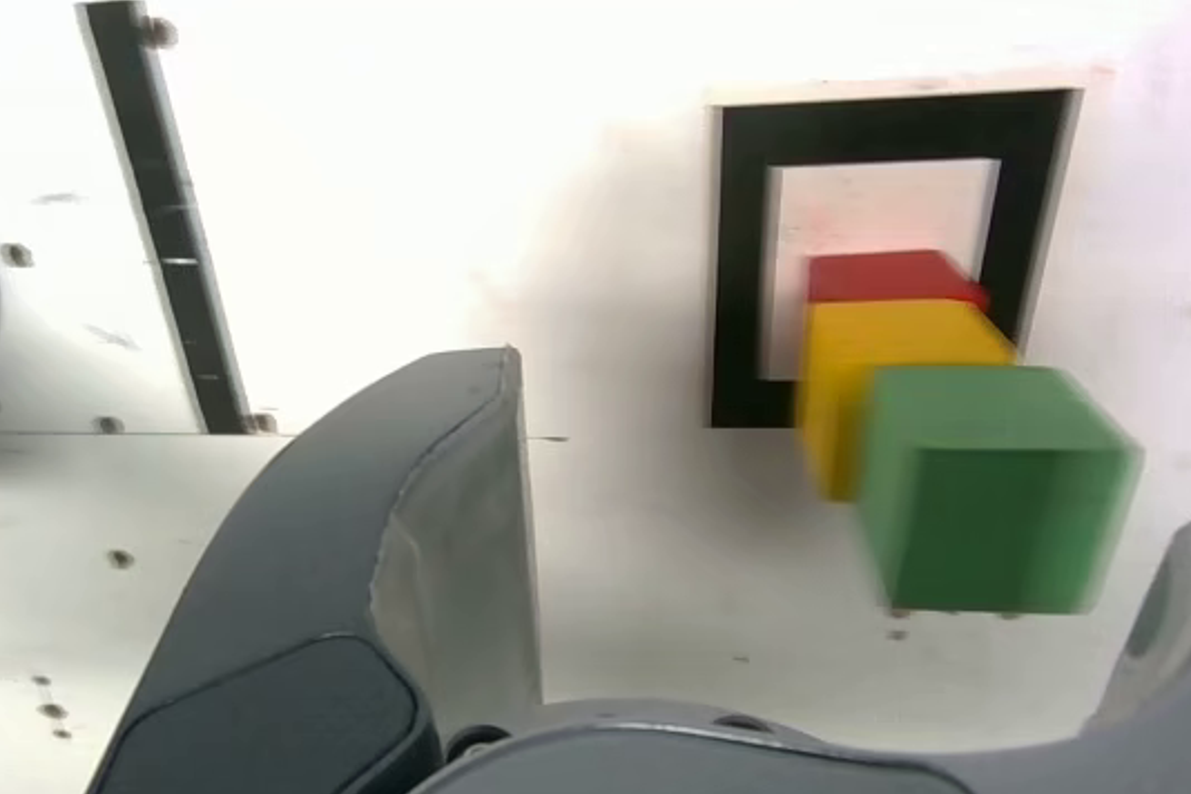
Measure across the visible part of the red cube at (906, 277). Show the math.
Real size ≈ 4.5 cm
Opposite edges: (806, 273), (968, 280)
Size in the image = √((968 - 806)² + (280 - 273)²) = 162 px
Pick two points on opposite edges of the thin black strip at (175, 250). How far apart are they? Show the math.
Real size ≈ 14.9 cm
Opposite edges: (109, 3), (225, 434)
Size in the image = √((225 - 109)² + (434 - 3)²) = 446 px
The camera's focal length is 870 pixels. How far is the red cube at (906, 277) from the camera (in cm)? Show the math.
Depth = focal length · real size / size in the image = 870 · 4.5 / 162 = 24.2 cm
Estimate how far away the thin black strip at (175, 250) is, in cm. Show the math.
Depth = focal length · real size / size in the image = 870 · 14.9 / 446 = 29.1 cm
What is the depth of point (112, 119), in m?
0.280
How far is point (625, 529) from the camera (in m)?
0.331
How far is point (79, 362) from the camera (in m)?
0.327
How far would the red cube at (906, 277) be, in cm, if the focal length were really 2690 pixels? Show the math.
Depth = focal length · real size / size in the image = 2690 · 4.5 / 162 = 74.7 cm
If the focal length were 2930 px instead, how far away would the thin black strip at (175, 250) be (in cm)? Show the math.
Depth = focal length · real size / size in the image = 2930 · 14.9 / 446 = 97.9 cm
